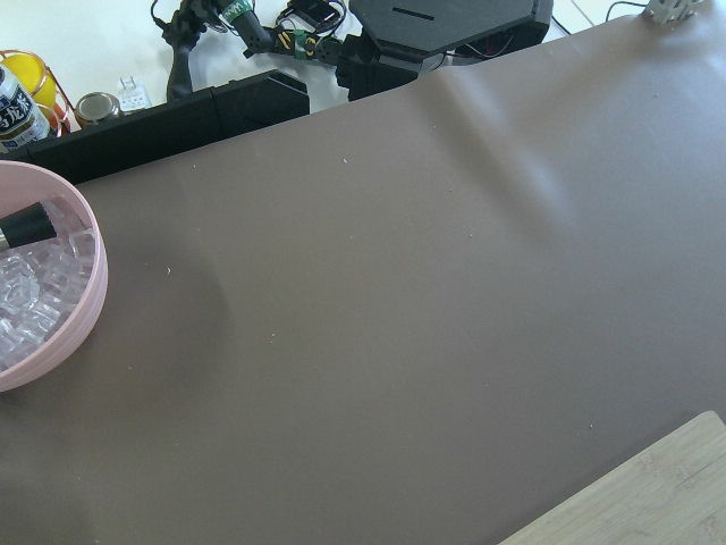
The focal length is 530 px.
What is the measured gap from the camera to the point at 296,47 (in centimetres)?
74.0

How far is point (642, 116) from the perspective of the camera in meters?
0.634

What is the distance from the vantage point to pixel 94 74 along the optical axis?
2.303 feet

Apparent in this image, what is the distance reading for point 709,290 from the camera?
0.538 m

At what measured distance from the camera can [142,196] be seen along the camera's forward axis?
21.40 inches

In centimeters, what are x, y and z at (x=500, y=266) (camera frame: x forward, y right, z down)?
(53.5, 13.9, -1.0)

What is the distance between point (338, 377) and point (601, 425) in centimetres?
24.0

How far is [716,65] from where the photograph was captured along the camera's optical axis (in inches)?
26.77

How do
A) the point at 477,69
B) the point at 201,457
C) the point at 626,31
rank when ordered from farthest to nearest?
the point at 626,31 > the point at 477,69 > the point at 201,457

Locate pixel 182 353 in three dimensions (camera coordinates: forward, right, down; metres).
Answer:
(0.477, -0.164, 0.071)

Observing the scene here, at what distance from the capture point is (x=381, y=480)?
17.38 inches

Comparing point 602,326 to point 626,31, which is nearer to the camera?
point 602,326

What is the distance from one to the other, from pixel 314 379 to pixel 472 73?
421mm

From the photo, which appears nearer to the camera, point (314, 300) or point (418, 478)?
point (418, 478)

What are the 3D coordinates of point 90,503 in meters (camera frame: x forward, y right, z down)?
(0.421, -0.219, 0.182)

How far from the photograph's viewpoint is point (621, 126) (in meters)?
0.625

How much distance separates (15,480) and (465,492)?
36.8cm

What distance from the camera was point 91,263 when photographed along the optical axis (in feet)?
1.426

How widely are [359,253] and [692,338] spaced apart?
13.27 inches

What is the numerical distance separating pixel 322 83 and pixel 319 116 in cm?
16.4

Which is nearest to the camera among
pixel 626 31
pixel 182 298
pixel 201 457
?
pixel 201 457

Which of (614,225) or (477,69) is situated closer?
(614,225)

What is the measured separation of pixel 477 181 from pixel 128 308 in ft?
1.241
